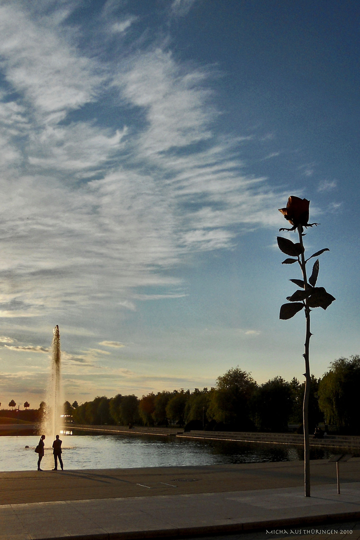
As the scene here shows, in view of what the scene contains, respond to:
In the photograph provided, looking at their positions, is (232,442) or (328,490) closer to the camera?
(328,490)

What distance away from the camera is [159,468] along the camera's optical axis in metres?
25.8

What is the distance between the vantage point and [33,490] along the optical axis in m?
17.5

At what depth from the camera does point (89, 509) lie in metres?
12.8

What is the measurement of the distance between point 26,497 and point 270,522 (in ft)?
27.9

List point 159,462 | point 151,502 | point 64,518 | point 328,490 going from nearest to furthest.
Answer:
point 64,518 < point 151,502 < point 328,490 < point 159,462

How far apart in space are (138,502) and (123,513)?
1788 millimetres

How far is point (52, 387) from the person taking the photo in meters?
65.6

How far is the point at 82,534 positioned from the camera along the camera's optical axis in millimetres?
10023

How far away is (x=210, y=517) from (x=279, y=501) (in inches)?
131

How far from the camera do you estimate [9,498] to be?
15.5 meters

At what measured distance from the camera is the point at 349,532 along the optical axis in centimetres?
1087

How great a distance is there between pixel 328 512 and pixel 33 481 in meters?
12.8

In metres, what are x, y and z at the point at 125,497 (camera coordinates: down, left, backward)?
(7.34, 1.75, -15.53)

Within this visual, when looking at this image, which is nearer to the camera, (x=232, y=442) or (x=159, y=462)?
(x=159, y=462)

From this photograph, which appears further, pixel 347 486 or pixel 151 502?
pixel 347 486

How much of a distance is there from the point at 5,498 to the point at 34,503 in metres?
2.61

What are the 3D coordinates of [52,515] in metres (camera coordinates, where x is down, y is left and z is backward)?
(6.08, 3.16, -11.90)

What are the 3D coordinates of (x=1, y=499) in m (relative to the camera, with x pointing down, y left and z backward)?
(7.32, 5.69, -15.37)

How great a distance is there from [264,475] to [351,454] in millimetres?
6956

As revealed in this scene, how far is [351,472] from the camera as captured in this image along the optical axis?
23.0 m

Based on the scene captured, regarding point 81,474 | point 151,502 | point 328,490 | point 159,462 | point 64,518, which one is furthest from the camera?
point 159,462

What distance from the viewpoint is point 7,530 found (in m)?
10.4
